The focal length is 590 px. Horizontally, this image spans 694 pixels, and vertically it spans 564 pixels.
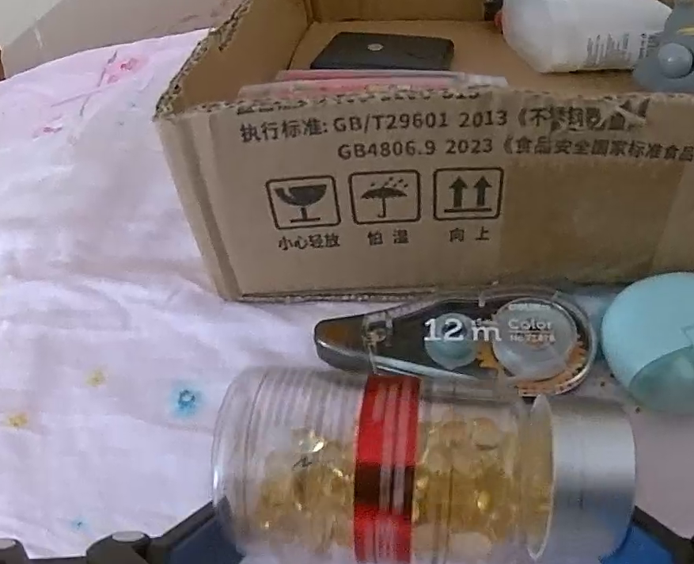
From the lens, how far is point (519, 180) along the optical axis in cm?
16.1

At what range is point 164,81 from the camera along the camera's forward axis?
1.109ft

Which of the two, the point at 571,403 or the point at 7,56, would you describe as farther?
the point at 7,56

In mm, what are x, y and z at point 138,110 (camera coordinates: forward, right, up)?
(315, -120, 100)

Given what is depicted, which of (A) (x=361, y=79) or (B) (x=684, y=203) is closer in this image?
(B) (x=684, y=203)

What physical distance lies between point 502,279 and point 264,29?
16.3 centimetres

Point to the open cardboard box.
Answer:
(508, 178)

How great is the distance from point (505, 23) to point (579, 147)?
0.194 m

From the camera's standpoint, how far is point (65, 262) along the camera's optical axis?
227 mm

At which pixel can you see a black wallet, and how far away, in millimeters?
(380, 53), 287 millimeters

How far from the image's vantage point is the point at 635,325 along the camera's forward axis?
0.159 meters

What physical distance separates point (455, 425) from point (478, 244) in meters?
0.077

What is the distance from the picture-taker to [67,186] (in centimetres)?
26.7

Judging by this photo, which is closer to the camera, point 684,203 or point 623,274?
point 684,203

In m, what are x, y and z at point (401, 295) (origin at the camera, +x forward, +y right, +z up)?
(0.196, 0.018, -0.005)

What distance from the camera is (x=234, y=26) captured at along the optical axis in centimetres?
21.6

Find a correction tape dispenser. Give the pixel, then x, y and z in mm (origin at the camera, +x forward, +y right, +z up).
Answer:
(468,337), at (170, 36, -16)

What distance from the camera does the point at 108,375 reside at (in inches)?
7.35

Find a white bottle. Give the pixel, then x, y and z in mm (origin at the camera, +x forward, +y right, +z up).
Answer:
[579, 24], at (262, 112, 134)

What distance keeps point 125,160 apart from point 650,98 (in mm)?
236

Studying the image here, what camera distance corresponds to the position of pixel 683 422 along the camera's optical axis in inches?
6.06

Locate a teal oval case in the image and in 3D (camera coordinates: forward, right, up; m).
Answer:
[681,341], at (0.150, 0.097, -0.015)
